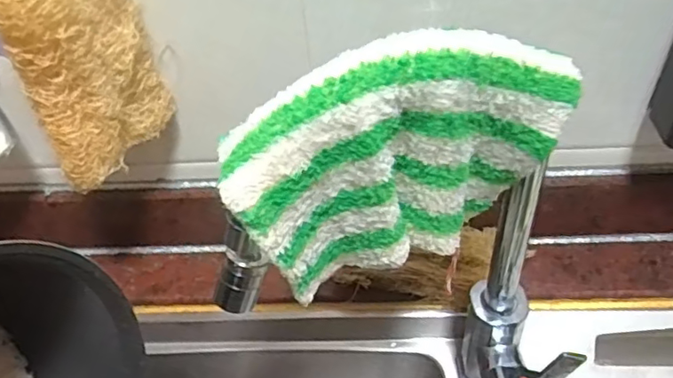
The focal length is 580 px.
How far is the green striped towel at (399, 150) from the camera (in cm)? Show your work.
Opposite edges: (274, 264), (568, 57)
Real size ≈ 17.8 cm
Size in the image = √((568 - 274)² + (264 - 57)²) = 360 px
Distance from the camera = focal length × real size / size in the image = 580 × 17.8 / 360 = 28.7 cm
